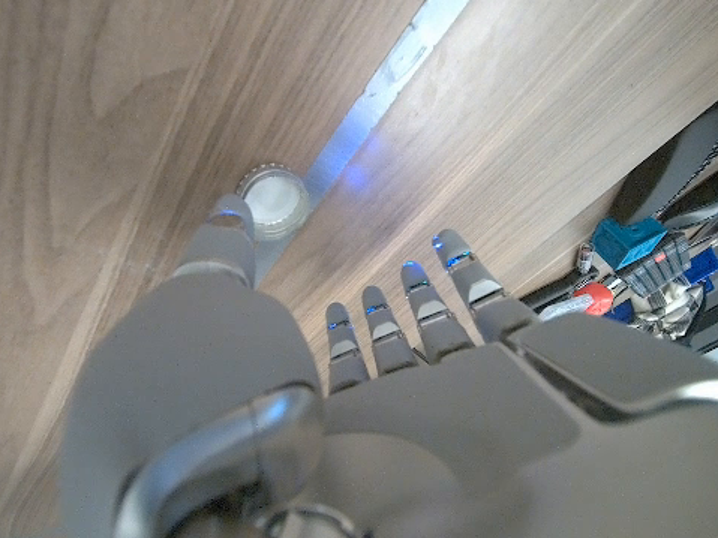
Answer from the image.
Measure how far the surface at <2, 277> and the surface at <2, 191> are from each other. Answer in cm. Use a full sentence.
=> A string stretched from the surface at <2, 277> to the surface at <2, 191> would measure 5 cm.
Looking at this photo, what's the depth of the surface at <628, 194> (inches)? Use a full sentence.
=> The surface at <628, 194> is at a depth of 18 in.
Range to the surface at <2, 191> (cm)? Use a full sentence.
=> The camera sees the surface at <2, 191> at a depth of 13 cm.
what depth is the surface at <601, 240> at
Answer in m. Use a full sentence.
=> The camera is separated from the surface at <601, 240> by 0.52 m.
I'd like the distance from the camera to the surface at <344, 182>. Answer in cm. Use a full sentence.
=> The estimated depth of the surface at <344, 182> from the camera is 20 cm.
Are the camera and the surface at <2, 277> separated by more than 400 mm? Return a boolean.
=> False
